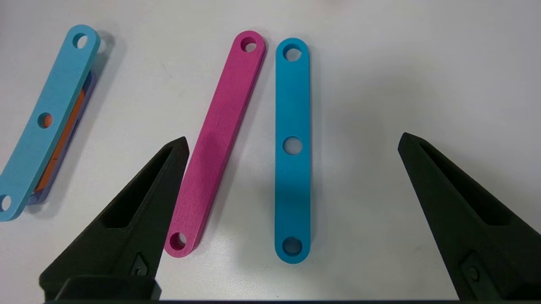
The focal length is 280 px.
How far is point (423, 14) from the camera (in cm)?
15.0
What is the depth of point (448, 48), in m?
0.146
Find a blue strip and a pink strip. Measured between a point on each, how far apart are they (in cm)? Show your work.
Blue strip: pixel (293, 147), depth ≈ 14.8 cm
Pink strip: pixel (216, 143), depth ≈ 14.6 cm
Gap in the image plane ≈ 4.1 cm
Depth gap = 14.8 - 14.6 = 0.2 cm
Straight-line distance = √(gap in the image plane² + depth gap²) = √(4.1² + 0.2²) = 4.1 cm
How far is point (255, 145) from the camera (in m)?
0.151
